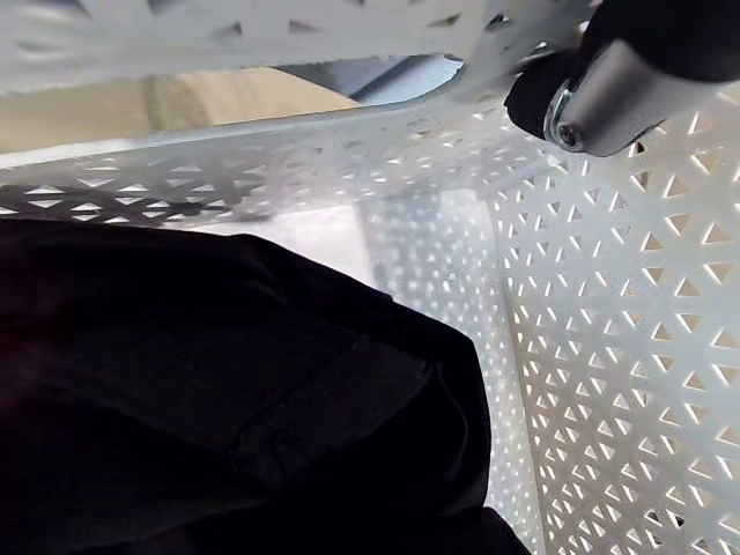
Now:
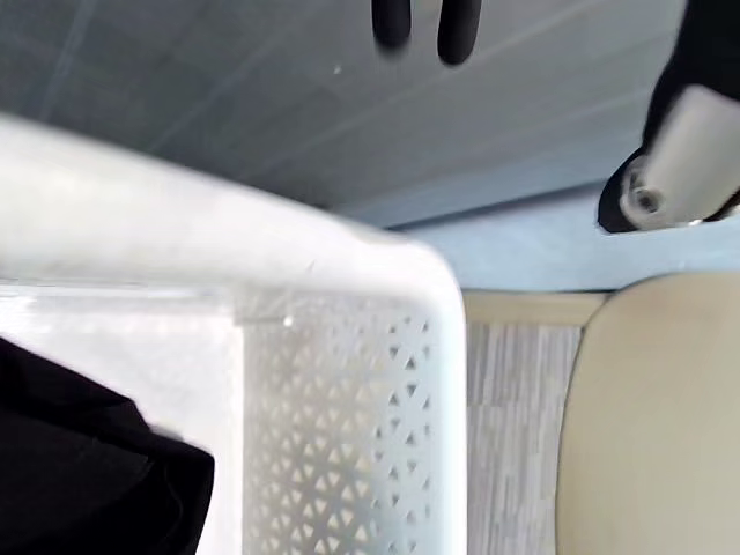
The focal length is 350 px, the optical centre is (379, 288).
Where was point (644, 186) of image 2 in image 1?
on the gripper
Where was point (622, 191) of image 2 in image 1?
on the gripper
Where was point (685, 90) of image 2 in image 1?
on the gripper
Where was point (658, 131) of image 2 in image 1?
on the gripper
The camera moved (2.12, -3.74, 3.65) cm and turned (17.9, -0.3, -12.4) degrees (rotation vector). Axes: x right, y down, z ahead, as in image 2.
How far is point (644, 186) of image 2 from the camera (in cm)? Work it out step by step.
Match in image 1: it moves with the camera, so can't triangulate
Depth by eye: about 6.7 cm
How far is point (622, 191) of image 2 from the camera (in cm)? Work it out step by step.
Match in image 1: it moves with the camera, so can't triangulate
Depth by eye: about 7.2 cm
